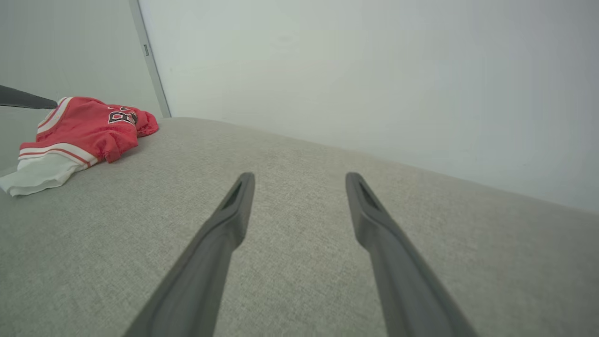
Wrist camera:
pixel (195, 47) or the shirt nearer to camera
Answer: the shirt
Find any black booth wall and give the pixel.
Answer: no black booth wall in this image
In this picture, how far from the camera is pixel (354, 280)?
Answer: about 15.7 centimeters
